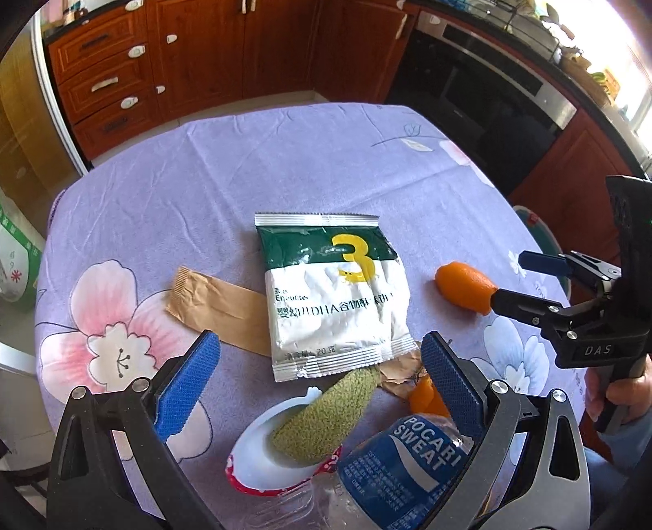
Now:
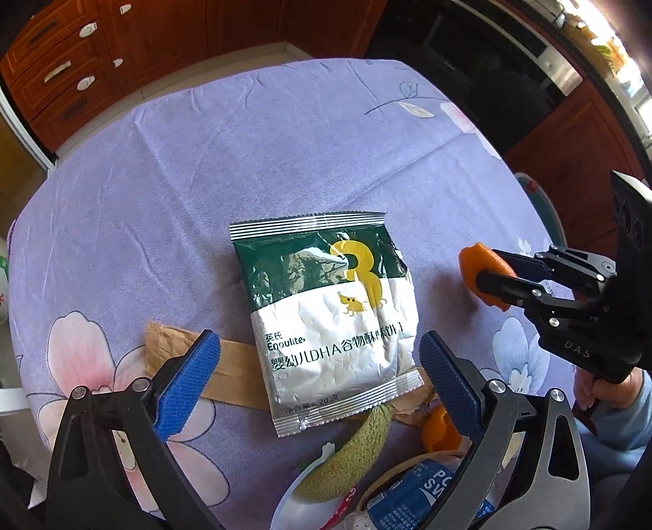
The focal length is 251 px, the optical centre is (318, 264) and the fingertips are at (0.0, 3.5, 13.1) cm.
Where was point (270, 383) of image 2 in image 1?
[274, 328]
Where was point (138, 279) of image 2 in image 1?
[176, 241]
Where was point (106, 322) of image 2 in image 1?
[139, 269]
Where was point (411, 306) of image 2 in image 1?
[402, 282]
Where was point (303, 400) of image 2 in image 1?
[302, 348]
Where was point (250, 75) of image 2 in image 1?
[282, 111]
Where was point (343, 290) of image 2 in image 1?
[342, 266]
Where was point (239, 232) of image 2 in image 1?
[261, 220]
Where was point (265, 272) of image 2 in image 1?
[279, 246]
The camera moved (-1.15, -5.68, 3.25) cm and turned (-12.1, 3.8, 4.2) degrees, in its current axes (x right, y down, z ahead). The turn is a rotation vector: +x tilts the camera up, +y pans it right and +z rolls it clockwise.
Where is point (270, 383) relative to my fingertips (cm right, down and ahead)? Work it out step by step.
Same point in image 1: (274, 328)
Lens distortion: too large to triangulate
Depth by eye ≈ 11.9 cm
Right of the camera ≈ -2.5 cm
Down from the camera ≈ 6.3 cm
From the fingertips = (right, down, depth) - fingertips = (-2.5, 6.3, 11.9) - (0.0, 3.5, 13.1) = (-2.5, 2.8, -1.2) cm
If I closed now, would that point be between the fingertips? no
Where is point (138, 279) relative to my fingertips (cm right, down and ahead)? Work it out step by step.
Same point in image 1: (176, 241)
Lens distortion: too large to triangulate
Depth by eye ≈ 13.4 cm
Right of the camera ≈ -11.9 cm
Down from the camera ≈ 1.0 cm
From the fingertips = (right, down, depth) - fingertips = (-11.9, 1.0, 13.4) - (0.0, 3.5, 13.1) = (-11.9, -2.5, 0.3) cm
If I closed now, would that point be between the fingertips? no
